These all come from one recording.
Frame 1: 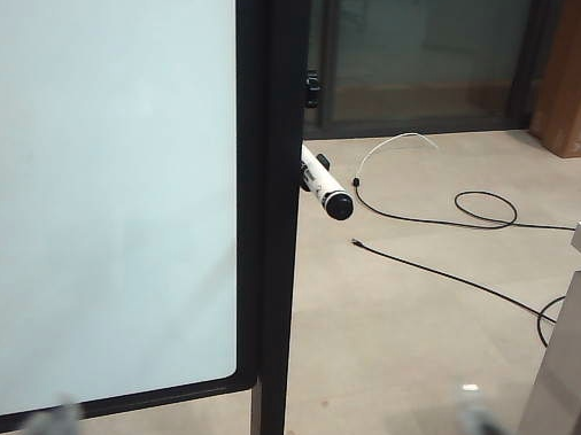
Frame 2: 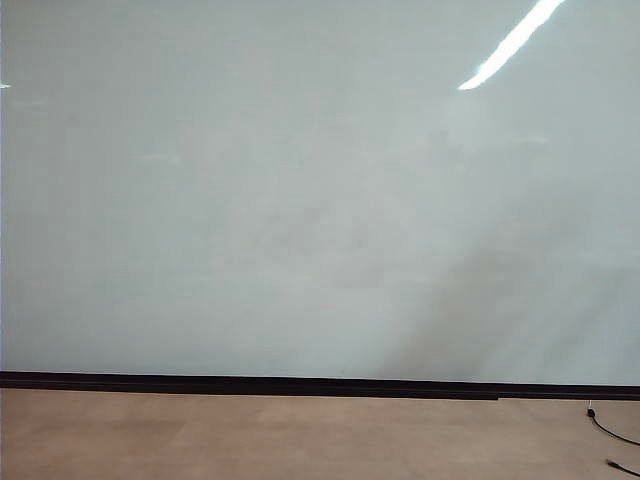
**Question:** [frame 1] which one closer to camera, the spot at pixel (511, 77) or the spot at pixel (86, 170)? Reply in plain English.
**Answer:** The spot at pixel (86, 170) is nearer.

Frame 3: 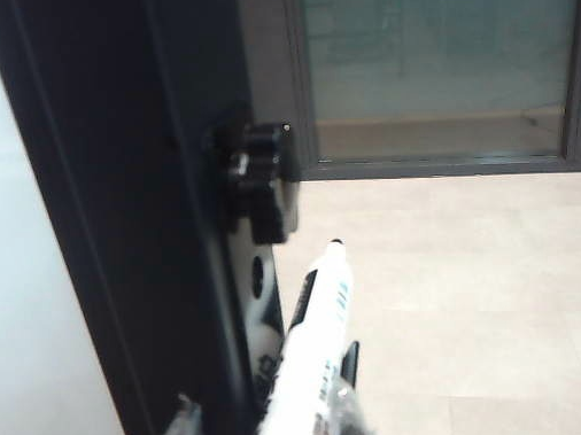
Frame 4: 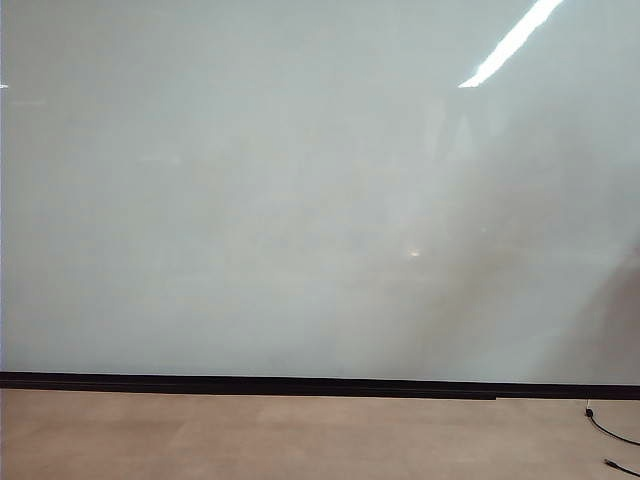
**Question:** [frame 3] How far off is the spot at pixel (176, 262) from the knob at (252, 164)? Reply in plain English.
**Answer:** Straight line: 2 cm.

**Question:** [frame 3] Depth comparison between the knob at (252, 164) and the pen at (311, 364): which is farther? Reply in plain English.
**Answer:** My answer is the pen.

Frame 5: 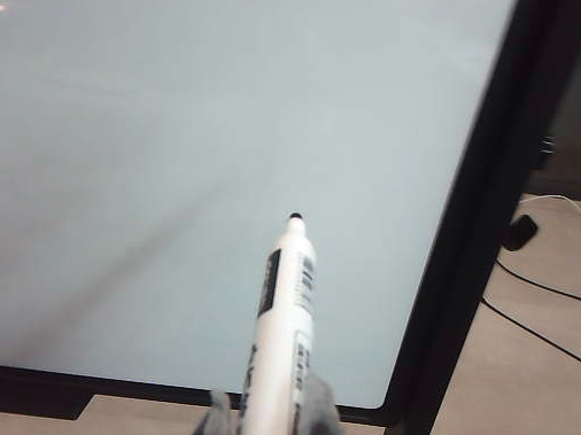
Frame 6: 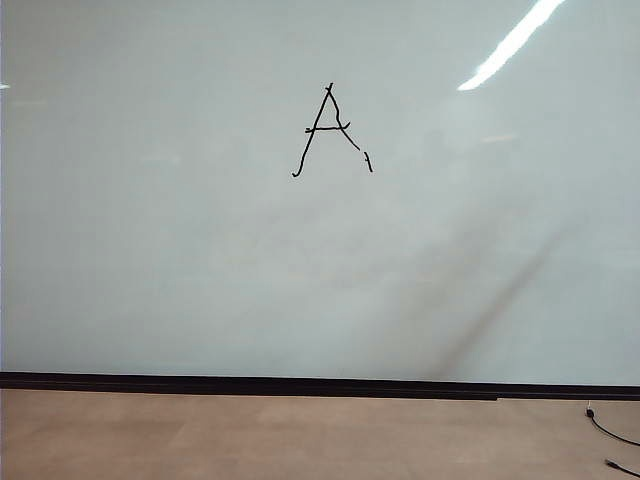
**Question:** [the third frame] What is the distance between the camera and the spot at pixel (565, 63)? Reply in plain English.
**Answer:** Somewhere near 188 cm.

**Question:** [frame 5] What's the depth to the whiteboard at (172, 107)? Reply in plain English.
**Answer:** Looks like 28 cm.

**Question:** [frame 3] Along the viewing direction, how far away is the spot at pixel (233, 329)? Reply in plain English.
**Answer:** Roughly 9 cm.

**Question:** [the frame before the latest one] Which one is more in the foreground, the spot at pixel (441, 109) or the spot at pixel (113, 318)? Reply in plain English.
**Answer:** That would be the spot at pixel (441, 109).

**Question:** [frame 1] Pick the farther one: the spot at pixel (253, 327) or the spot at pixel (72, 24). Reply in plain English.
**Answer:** That would be the spot at pixel (253, 327).

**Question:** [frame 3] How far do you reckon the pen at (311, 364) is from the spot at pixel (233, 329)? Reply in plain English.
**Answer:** Somewhere around 2 cm.

